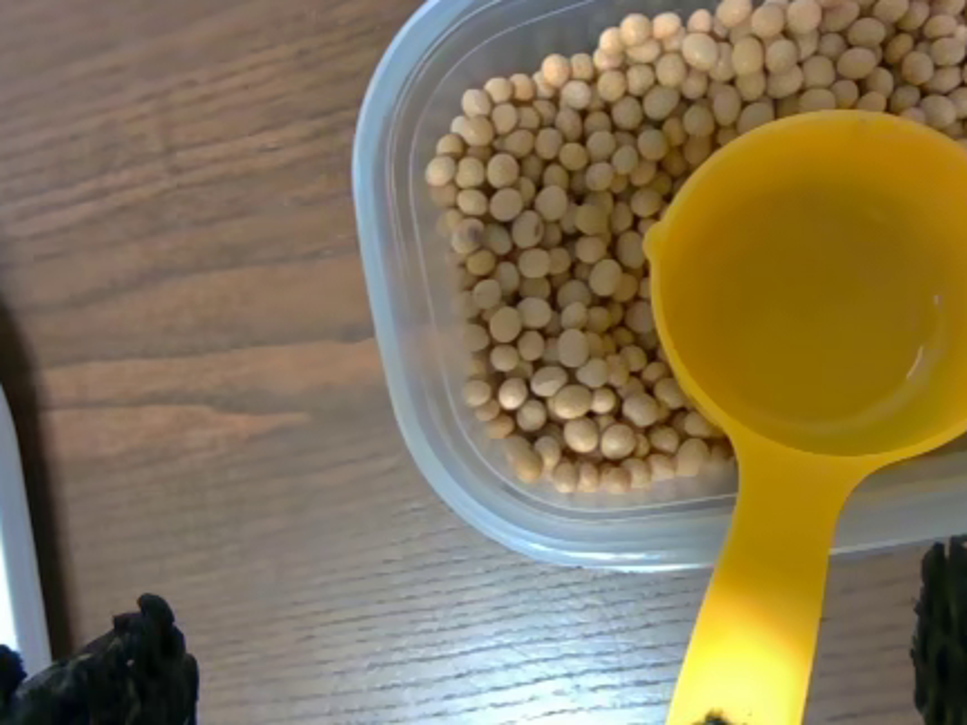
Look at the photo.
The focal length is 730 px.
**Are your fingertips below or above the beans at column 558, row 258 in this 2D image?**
below

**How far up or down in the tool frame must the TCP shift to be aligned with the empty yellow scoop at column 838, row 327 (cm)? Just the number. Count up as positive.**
2.2

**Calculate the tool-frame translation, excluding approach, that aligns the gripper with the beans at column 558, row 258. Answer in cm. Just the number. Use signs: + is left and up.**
-0.6, 3.2

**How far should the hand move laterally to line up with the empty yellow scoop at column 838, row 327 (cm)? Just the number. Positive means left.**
-6.2

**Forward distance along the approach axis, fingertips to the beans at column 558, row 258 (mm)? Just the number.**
83

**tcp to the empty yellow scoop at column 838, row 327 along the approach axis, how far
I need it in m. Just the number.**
0.067

